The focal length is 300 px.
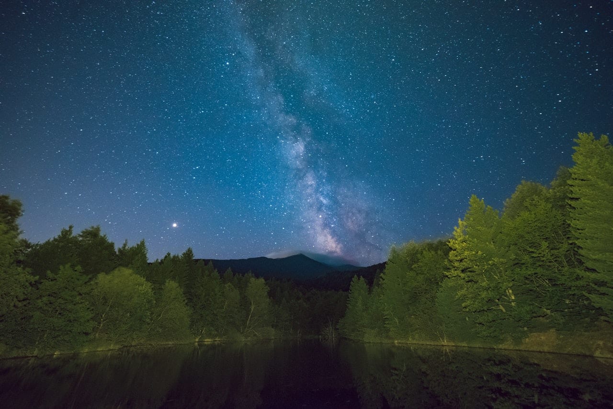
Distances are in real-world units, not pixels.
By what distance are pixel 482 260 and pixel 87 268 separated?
51114mm

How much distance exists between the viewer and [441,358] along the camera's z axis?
27.8 meters

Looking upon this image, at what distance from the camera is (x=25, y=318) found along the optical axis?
28469 mm

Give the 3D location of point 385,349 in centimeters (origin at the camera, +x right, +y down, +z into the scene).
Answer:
(1170, 2138, 4416)

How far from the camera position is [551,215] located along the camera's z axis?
1076 inches

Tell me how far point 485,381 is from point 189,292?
66.3 meters

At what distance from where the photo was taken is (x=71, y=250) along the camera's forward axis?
4050 cm

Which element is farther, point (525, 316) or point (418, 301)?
point (418, 301)

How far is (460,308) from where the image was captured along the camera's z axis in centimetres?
3806

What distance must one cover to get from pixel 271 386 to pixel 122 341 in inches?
1511

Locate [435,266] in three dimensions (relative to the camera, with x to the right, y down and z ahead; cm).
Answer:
(2135, 1022, 4969)

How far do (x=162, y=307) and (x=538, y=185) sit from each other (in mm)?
61677

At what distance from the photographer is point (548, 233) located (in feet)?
90.2

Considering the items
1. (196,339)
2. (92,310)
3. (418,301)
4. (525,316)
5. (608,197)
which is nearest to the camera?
(608,197)

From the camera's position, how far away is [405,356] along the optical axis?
3256cm

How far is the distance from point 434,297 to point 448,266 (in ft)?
18.2

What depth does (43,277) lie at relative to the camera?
112 ft

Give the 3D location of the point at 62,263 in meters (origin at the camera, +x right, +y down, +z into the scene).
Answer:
(-29.00, 7.02, 35.50)

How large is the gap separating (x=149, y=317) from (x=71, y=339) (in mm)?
15937

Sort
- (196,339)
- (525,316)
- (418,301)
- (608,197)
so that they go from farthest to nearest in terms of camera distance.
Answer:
(196,339), (418,301), (525,316), (608,197)

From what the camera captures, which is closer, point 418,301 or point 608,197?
point 608,197

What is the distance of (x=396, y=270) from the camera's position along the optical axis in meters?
56.4
